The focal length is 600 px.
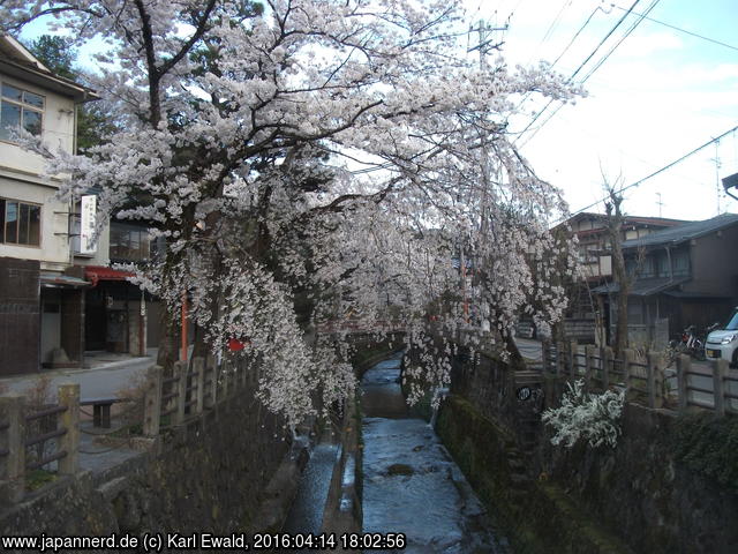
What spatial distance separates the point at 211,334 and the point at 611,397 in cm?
727

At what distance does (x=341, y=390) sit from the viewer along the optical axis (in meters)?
12.4

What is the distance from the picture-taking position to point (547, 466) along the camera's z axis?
1336cm

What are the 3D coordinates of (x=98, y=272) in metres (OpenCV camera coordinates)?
(-11.40, -0.17, 25.31)

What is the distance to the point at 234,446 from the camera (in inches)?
464

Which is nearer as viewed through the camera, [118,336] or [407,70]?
[407,70]

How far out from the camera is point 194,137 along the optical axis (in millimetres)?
9492

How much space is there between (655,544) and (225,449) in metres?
7.23

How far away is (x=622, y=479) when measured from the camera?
9938 millimetres

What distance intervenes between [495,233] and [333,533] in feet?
21.2

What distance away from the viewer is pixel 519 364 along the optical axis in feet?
56.0

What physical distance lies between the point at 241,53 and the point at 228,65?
0.25 metres

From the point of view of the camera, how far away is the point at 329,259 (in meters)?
11.5

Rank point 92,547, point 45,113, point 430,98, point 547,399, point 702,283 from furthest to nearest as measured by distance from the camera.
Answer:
point 702,283, point 45,113, point 547,399, point 430,98, point 92,547

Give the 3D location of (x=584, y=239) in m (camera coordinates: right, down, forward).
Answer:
(12.45, -2.17, 34.75)

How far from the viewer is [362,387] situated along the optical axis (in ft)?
120

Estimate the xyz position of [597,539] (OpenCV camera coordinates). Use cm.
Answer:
(358, 410, 938)

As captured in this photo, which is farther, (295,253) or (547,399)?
(547,399)

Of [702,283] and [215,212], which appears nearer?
[215,212]

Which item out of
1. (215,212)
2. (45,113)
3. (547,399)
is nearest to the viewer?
(215,212)

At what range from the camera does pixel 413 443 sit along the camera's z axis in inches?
876

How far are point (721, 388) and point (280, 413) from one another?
34.0 feet

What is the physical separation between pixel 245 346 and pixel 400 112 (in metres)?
5.36
